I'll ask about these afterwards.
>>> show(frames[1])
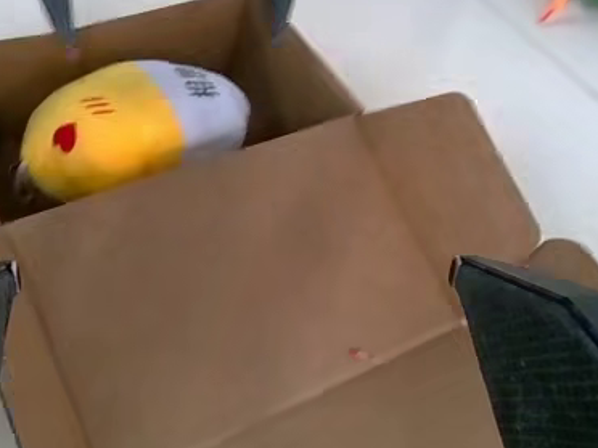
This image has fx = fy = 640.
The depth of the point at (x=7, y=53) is 242 millimeters.
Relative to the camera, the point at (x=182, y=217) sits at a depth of 216 millimeters.
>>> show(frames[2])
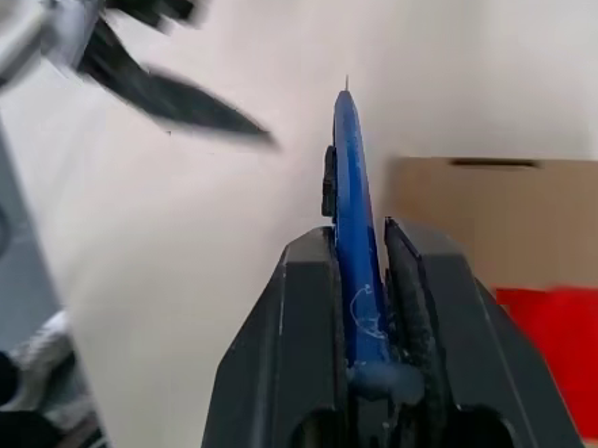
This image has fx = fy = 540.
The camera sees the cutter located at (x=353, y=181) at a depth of 95 millimeters.
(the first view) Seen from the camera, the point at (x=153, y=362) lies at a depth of 202 millimeters.
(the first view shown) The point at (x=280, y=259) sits 226 millimeters from the camera.
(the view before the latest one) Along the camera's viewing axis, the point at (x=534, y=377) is 84 millimeters out.
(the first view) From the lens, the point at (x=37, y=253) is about 193 millimeters away.
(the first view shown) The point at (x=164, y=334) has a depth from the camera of 205 millimeters.
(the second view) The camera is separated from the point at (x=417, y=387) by 62 millimeters.
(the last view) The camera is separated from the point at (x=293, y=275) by 71 millimeters.
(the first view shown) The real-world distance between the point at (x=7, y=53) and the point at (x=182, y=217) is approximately 105 millimeters.
